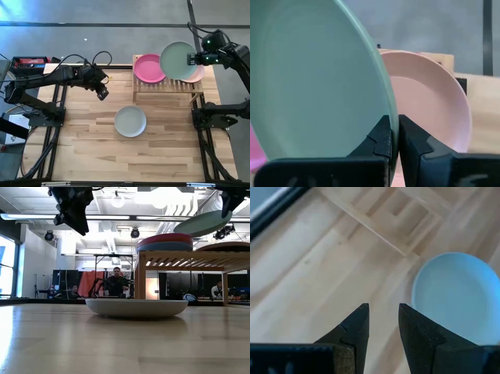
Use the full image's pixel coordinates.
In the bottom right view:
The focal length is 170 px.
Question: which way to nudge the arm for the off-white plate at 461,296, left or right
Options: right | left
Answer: right

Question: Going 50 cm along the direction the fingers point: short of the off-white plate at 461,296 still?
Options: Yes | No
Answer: No

